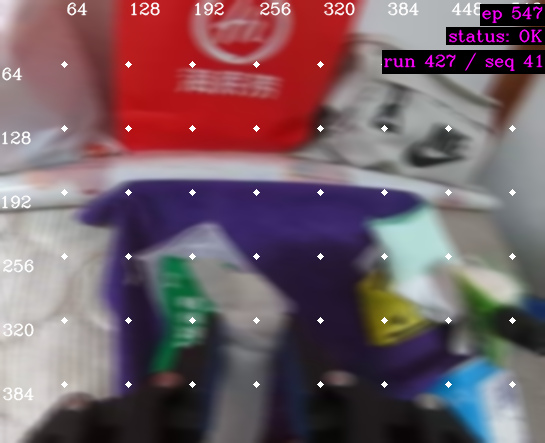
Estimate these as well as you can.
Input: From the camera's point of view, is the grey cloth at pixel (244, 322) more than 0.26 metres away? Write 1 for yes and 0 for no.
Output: 0
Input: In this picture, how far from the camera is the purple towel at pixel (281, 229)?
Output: ~0.290 metres
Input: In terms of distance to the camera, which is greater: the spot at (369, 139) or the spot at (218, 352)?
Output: the spot at (369, 139)
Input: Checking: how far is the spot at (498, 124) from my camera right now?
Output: ~0.539 metres
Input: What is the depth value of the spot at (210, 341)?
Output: ~0.095 metres
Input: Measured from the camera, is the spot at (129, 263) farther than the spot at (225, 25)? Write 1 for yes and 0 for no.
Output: 0
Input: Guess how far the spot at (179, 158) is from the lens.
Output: ~0.272 metres
